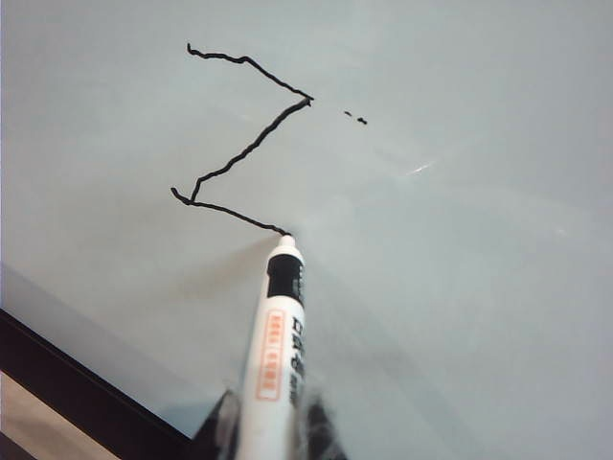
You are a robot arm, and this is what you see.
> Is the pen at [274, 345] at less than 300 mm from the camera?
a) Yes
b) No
a
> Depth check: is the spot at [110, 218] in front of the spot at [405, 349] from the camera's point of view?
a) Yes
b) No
b
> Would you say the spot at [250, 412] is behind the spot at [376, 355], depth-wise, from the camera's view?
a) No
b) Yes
a
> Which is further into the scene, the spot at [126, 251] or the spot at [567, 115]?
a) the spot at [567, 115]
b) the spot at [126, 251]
b
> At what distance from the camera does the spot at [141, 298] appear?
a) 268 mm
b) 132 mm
a
